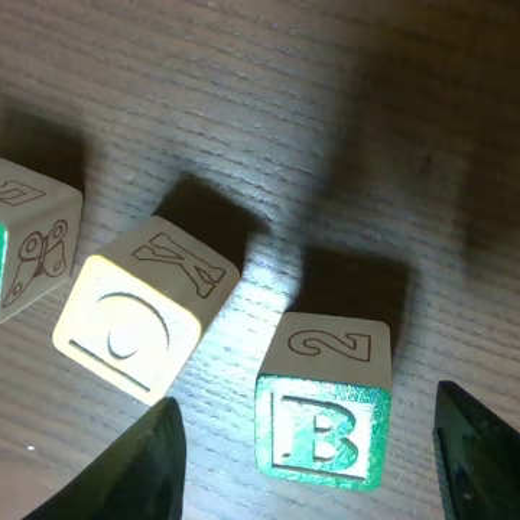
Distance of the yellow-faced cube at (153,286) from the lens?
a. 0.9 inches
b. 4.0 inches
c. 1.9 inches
b
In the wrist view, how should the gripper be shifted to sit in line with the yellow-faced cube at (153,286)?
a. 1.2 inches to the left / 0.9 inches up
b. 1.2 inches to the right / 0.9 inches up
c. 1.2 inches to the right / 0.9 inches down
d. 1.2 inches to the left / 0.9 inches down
a
